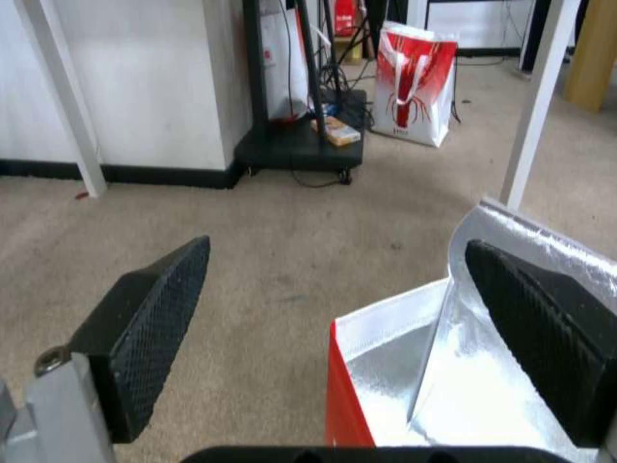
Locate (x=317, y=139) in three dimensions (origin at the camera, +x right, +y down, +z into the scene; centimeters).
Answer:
(2.6, -23.9, 105.6)

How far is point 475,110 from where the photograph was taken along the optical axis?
1.517m

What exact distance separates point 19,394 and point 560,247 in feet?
2.401

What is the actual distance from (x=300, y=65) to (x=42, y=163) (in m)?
0.946

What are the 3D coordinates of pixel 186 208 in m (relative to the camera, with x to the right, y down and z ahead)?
(-0.368, -0.055, 0.921)

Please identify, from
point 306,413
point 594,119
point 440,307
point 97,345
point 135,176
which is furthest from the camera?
point 594,119

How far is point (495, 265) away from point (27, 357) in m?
0.740

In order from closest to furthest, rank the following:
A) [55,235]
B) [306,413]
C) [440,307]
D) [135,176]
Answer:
[440,307] → [306,413] → [55,235] → [135,176]

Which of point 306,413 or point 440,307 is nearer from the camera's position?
point 440,307

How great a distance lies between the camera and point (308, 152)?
0.992 m

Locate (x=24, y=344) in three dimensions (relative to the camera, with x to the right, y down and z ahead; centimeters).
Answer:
(-53.3, 15.6, 57.5)

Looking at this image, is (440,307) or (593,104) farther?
(593,104)

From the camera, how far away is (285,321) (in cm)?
60.1

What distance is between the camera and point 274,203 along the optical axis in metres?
0.929

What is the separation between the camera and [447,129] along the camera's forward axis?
132.8 centimetres

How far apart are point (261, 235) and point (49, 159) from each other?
0.861 m

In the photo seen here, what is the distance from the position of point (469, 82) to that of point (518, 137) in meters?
1.419

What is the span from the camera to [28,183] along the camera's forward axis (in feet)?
3.551

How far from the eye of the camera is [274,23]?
99.0 cm

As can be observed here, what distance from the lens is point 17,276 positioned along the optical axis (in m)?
0.726

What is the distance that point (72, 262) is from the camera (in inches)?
29.89

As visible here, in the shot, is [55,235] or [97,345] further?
[55,235]
